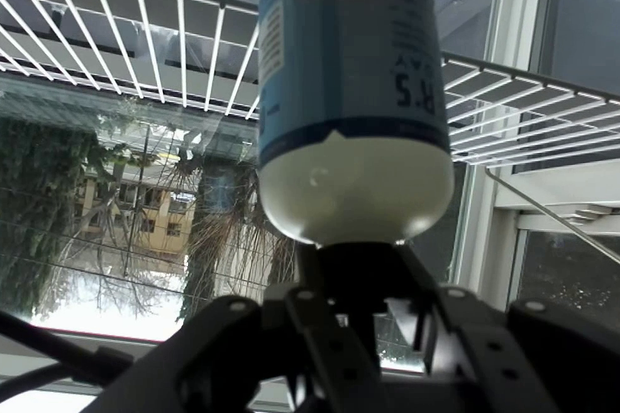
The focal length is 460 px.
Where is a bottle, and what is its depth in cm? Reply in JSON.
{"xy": [356, 167], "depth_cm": 13.6}
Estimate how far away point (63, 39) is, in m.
0.398
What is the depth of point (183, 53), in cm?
38.6
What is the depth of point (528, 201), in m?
0.538
